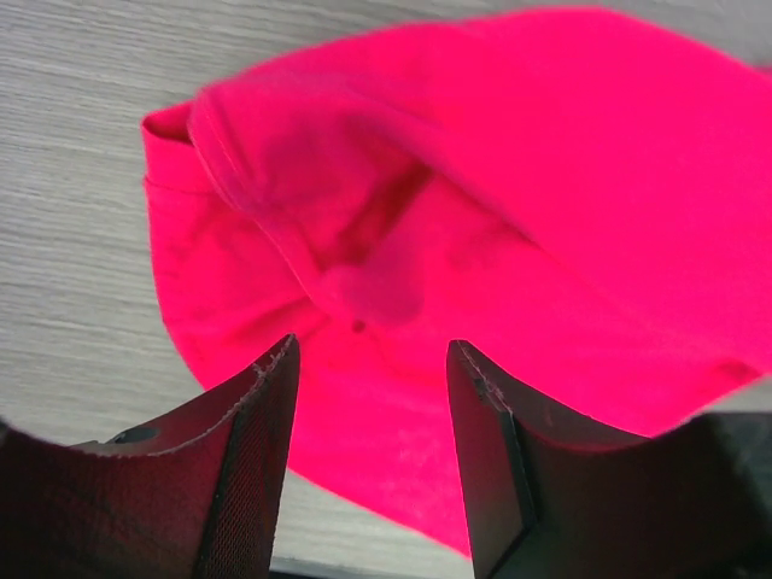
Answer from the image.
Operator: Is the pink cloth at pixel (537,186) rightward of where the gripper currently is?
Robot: yes
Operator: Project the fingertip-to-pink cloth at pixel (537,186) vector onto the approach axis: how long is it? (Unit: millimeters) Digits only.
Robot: 63
